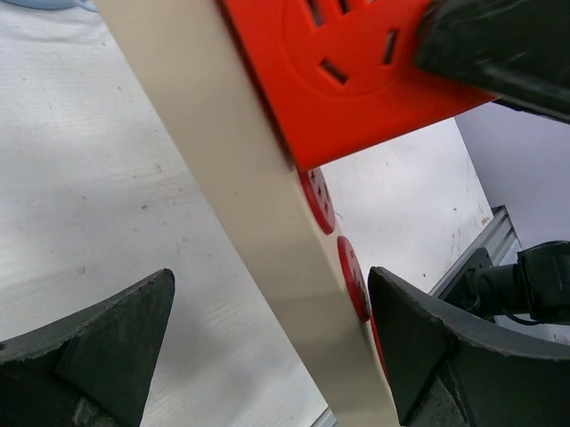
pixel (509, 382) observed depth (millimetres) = 57
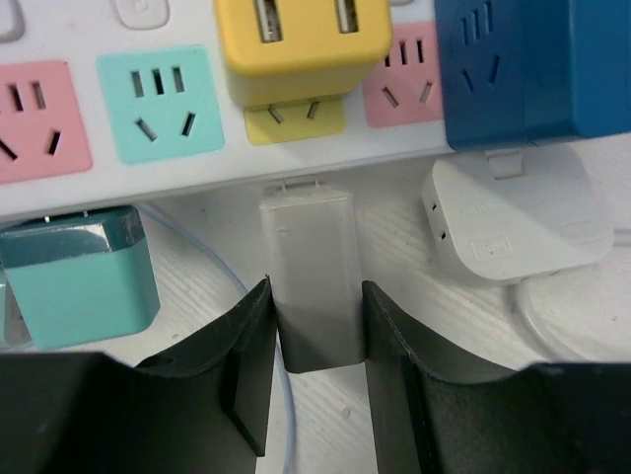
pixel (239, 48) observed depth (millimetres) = 84
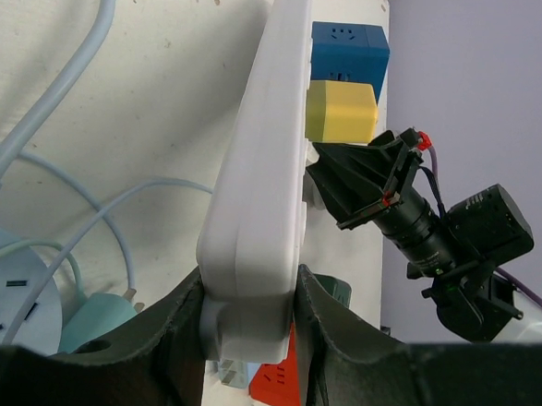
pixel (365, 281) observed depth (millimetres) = 659
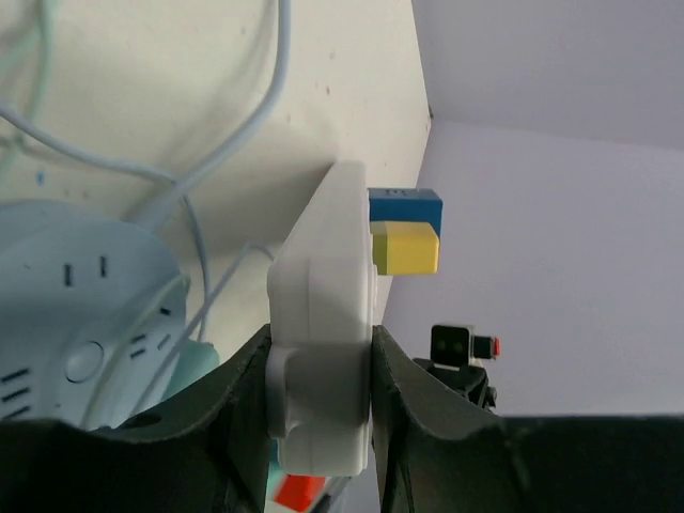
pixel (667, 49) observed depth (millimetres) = 527
